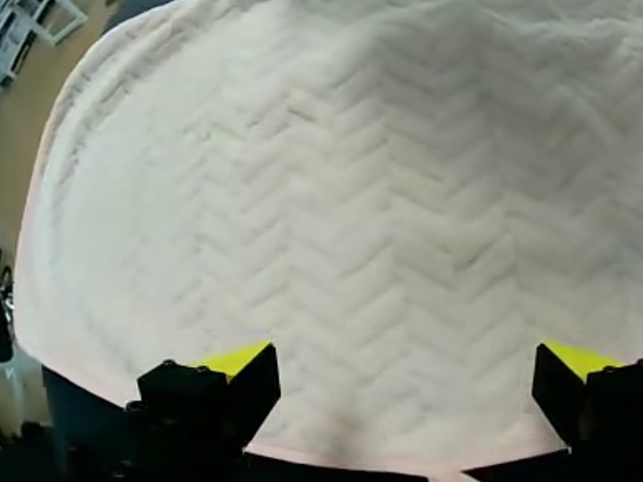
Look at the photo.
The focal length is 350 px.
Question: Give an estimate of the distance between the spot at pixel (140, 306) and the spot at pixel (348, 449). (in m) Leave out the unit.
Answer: 0.137

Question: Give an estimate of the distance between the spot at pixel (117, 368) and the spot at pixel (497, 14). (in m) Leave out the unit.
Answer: 0.312

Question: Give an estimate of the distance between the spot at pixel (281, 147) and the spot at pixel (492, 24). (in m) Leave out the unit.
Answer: 0.138

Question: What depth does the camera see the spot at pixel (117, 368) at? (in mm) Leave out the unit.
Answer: 183

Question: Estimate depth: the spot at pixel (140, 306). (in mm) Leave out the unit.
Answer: 187

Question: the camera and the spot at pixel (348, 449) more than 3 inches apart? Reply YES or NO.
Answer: YES

